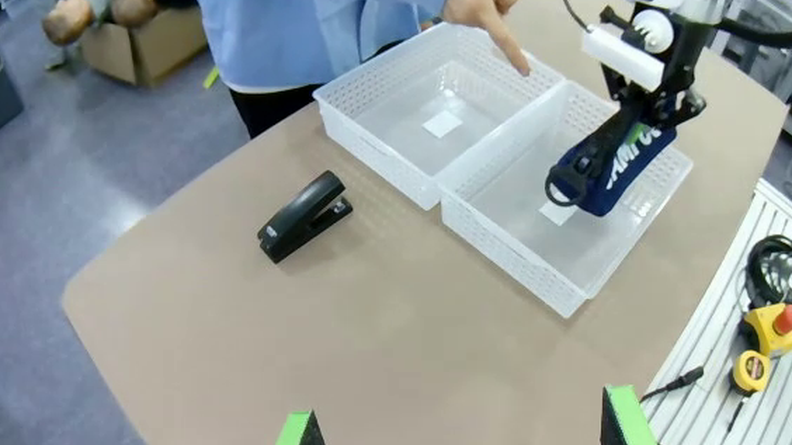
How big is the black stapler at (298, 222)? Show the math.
True span ≈ 11.6 cm
Endpoints: (264, 250), (343, 187)
Span in pixels = sqrt((343 - 264)^2 + (250 - 187)^2) = 101 px
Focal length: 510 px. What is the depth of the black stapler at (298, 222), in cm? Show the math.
Distance from the camera = focal length * true span / span in pixels = 510 * 11.6 / 101 = 58.6 cm
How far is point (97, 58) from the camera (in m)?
2.024
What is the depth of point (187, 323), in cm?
53.1
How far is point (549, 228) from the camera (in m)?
0.627
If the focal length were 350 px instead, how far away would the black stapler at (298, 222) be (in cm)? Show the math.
Distance from the camera = focal length * true span / span in pixels = 350 * 11.6 / 101 = 40.2 cm
